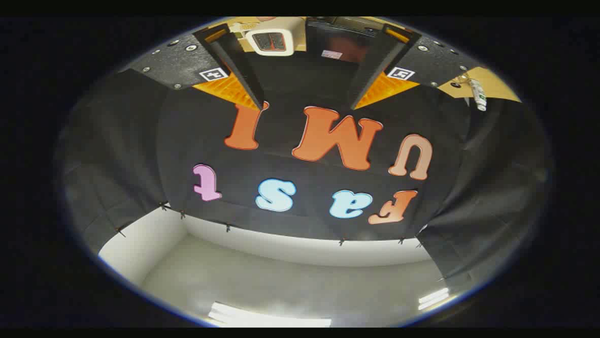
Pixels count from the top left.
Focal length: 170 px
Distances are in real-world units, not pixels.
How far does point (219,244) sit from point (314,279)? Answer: Approx. 162.4 cm.
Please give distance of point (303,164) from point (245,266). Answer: Approx. 225.0 cm.
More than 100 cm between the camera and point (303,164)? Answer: No.
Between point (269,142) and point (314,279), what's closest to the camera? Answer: Point (269,142).
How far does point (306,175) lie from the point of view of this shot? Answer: Approx. 81.3 cm.
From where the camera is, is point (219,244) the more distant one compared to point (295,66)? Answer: Yes.
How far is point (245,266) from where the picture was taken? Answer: Approx. 200.5 cm.
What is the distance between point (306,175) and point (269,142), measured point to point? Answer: Approx. 25.5 cm.
